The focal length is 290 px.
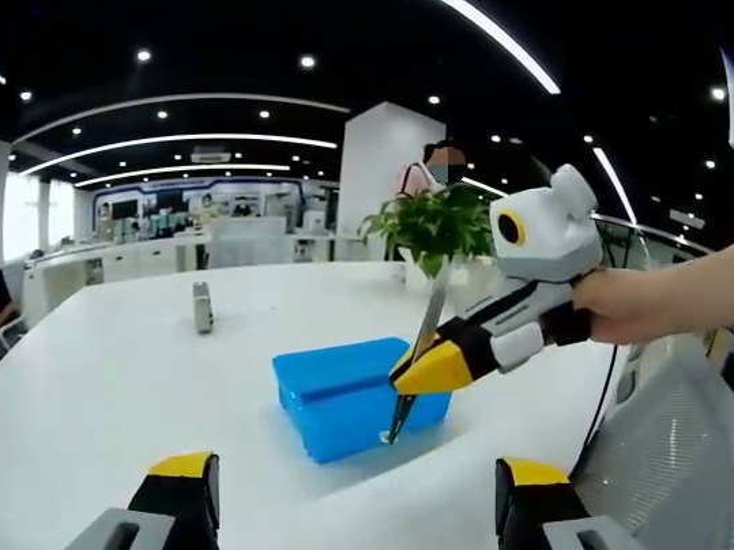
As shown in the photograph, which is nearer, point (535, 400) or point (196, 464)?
point (196, 464)

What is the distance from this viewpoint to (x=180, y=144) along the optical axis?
12.794 ft

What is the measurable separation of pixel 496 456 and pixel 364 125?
3.76 meters

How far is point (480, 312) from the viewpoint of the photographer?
202 millimetres

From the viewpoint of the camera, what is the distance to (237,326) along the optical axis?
489 mm

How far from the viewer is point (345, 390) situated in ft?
1.03

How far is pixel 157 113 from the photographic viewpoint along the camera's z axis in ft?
8.98

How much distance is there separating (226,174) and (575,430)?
17.906 feet

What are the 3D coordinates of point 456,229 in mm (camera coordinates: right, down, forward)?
(236, -125, 731)

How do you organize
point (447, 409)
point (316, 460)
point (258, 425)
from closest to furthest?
point (316, 460) → point (258, 425) → point (447, 409)

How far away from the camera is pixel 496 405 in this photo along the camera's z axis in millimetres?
308

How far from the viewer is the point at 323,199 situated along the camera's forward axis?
16.113ft

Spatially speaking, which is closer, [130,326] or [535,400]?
[535,400]

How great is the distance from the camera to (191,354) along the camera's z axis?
0.36 metres

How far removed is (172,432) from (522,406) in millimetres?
412

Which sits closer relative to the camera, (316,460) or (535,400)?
(316,460)

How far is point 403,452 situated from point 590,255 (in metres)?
0.23

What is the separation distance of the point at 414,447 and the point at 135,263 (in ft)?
8.83

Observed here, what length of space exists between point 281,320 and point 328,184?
15.707 feet

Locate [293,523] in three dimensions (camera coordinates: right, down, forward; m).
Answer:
(-0.052, 0.171, 0.140)

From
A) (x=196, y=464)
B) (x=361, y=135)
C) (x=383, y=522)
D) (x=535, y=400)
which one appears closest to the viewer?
(x=196, y=464)

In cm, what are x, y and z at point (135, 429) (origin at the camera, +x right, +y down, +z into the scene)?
(-23.9, 14.6, 19.0)

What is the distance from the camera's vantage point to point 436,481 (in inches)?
7.55
